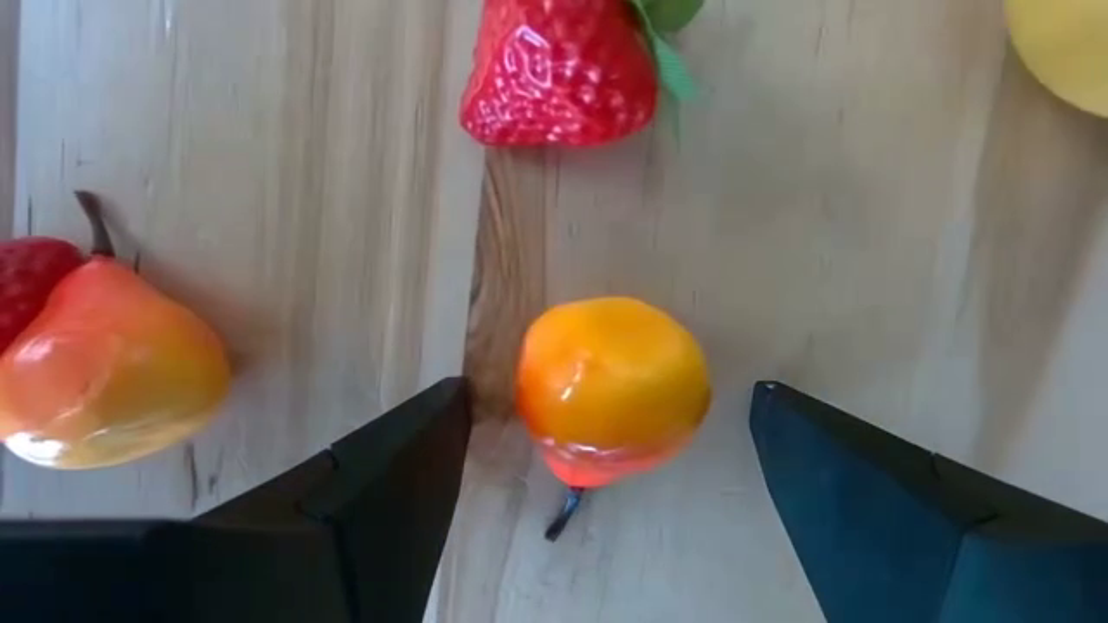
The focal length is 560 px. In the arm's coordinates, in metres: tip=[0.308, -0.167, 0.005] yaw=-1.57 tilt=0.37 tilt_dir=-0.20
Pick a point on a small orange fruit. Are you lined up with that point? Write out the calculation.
Small orange fruit: at (613, 388)
Spot straight below the gripper: (609, 413)
Gap right in the picture ≈ -0.004 m
Gap up in the picture ≈ 0.008 m
Picture right, in the arm's axes = (cos(yaw), sin(yaw)) = (cos(-1.57), sin(-1.57)) = (0.001, -1.000)
Picture up, in the arm's axes = (-sin(yaw), cos(yaw)) = (1.000, 0.001)
Move = gap right × picture right + gap up × picture up = -0.004 × (0.001, -1.000) + 0.008 × (1.000, 0.001) = (0.008, 0.004) m
Target = tip + move = (0.308, -0.167) + (0.008, 0.004) = (0.316, -0.163) m
Length of the move = √(0.008² + 0.004²) = 0.009 m
Lined up (within 0.02 m)? 0.009 < 0.02, so yes
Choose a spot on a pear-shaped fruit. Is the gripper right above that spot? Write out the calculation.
Pear-shaped fruit: at (108, 378)
Spot straight below the gripper: (609, 413)
Gap right in the picture ≈ -0.077 m
Gap up in the picture ≈ 0.010 m
Picture right, in the arm's axes = (cos(yaw), sin(yaw)) = (cos(-1.57), sin(-1.57)) = (0.001, -1.000)
Picture up, in the arm's axes = (-sin(yaw), cos(yaw)) = (1.000, 0.001)
Move = gap right × picture right + gap up × picture up = -0.077 × (0.001, -1.000) + 0.010 × (1.000, 0.001) = (0.010, 0.077) m
Target = tip + move = (0.308, -0.167) + (0.010, 0.077) = (0.318, -0.090) m
Length of the move = √(0.010² + 0.077²) = 0.078 m
Lined up (within 0.02 m)? 0.078 ≥ 0.02, so no
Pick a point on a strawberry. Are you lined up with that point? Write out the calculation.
Strawberry: at (560, 77)
Spot straight below the gripper: (609, 413)
Gap right in the picture ≈ -0.012 m
Gap up in the picture ≈ 0.051 m
Picture right, in the arm's axes = (cos(yaw), sin(yaw)) = (cos(-1.57), sin(-1.57)) = (0.001, -1.000)
Picture up, in the arm's axes = (-sin(yaw), cos(yaw)) = (1.000, 0.001)
Move = gap right × picture right + gap up × picture up = -0.012 × (0.001, -1.000) + 0.051 × (1.000, 0.001) = (0.051, 0.012) m
Target = tip + move = (0.308, -0.167) + (0.051, 0.012) = (0.359, -0.155) m
Length of the move = √(0.051² + 0.012²) = 0.052 m
Lined up (within 0.02 m)? 0.052 ≥ 0.02, so no
